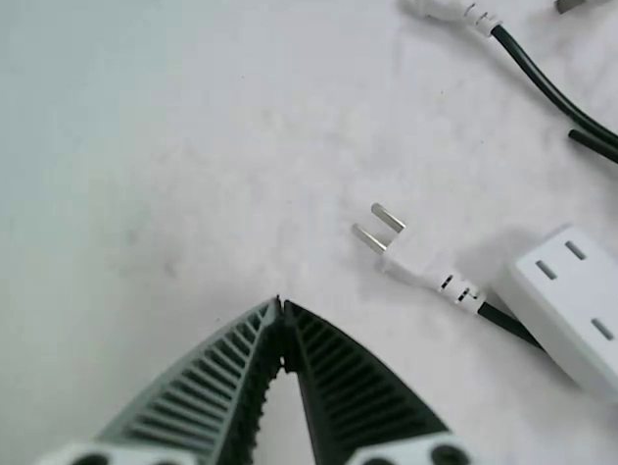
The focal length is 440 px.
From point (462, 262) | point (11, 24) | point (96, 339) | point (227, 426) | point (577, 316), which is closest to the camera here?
point (227, 426)

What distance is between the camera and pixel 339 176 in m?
0.169

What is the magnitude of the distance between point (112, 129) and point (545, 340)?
0.186 m

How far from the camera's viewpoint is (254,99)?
0.185 metres

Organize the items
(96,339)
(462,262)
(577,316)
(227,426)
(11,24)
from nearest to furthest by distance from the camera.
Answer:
(227,426)
(577,316)
(462,262)
(96,339)
(11,24)

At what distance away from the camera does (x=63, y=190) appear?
0.195 meters

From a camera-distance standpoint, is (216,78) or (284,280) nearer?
(284,280)

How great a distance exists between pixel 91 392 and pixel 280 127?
126mm

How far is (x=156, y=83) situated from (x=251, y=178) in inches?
2.66

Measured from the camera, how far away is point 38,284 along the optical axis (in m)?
0.186

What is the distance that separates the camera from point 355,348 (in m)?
0.105

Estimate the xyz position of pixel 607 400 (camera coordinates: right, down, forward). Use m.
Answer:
(0.080, 0.045, 0.122)

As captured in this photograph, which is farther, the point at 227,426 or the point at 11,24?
the point at 11,24

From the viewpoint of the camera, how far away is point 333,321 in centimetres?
15.5

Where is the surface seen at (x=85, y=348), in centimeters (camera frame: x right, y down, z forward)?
(-8.8, 4.6, 17.4)

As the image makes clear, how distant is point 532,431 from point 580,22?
142mm

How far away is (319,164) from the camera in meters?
0.171

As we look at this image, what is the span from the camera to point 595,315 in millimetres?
121

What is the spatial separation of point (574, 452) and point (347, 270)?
3.38 inches

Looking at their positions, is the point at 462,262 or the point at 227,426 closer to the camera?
the point at 227,426

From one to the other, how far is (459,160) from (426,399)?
82 mm

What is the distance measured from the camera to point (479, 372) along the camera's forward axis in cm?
14.2

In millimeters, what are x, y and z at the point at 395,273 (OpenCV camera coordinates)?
(29, 14, 150)
